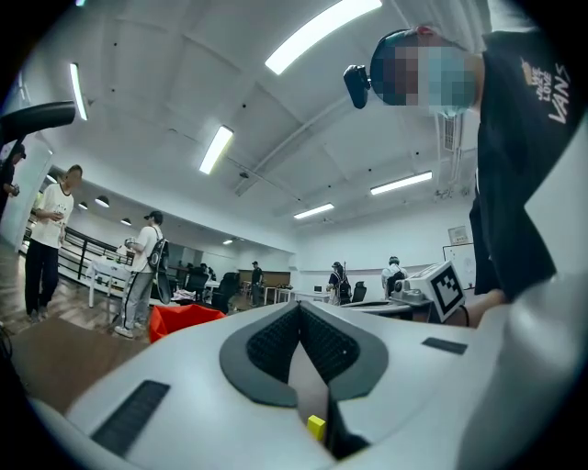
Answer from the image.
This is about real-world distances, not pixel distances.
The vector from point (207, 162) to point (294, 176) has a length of 1.98 m.
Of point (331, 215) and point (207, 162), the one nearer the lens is point (207, 162).
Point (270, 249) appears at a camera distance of 5.66 m.
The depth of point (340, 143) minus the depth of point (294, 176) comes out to -0.98 m.
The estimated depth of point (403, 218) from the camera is 3.15 m.
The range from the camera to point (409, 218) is 3.04 m.
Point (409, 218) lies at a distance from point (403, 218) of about 0.15 m.
